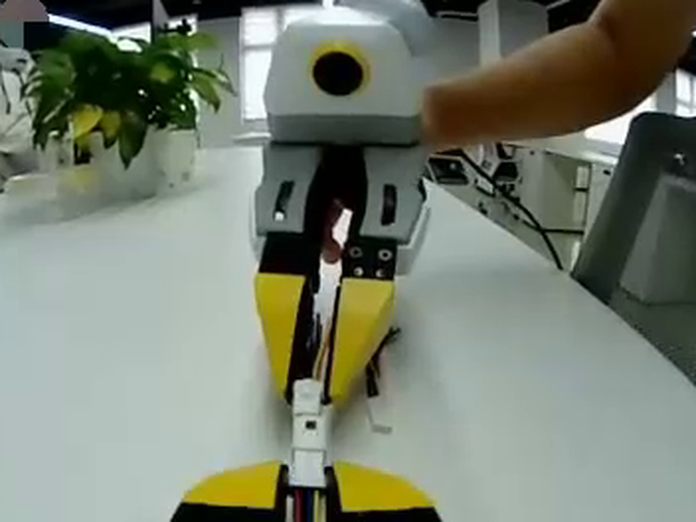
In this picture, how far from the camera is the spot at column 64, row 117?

about 52.4 centimetres

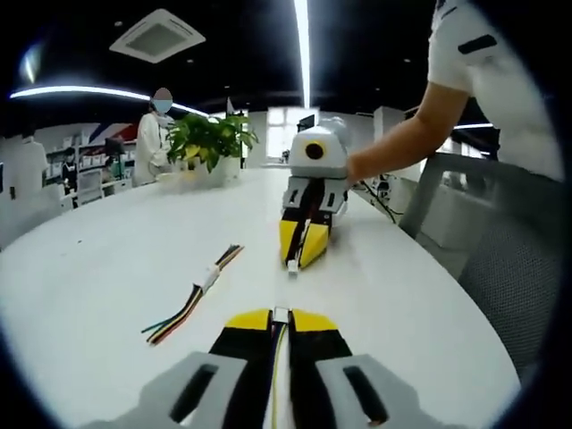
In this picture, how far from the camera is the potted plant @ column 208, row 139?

about 60.5 centimetres

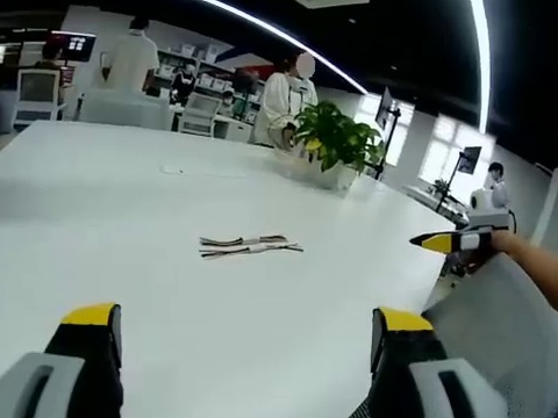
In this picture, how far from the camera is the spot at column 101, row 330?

about 6.8 centimetres

